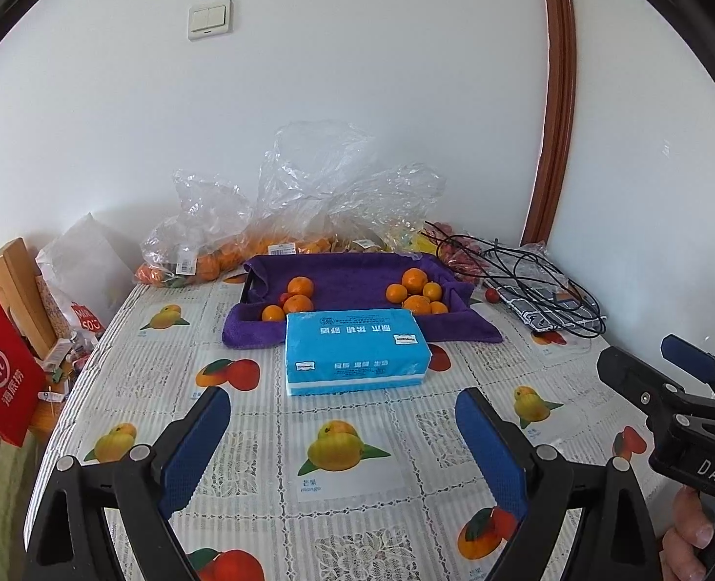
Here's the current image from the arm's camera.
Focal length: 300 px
Prompt: What is the depth value of the surface at x=478, y=71? A rough figure will do. Tell me briefly.
Response: Close to 51 centimetres.

Prompt: distance camera the surface at x=132, y=410
A rough figure will do. Tell me briefly.
Response: Approximately 26 centimetres.

Prompt: Which of the surface at x=509, y=175 and the surface at x=235, y=321 is the camera farther from? Tell me briefly.
Response: The surface at x=509, y=175 is farther.

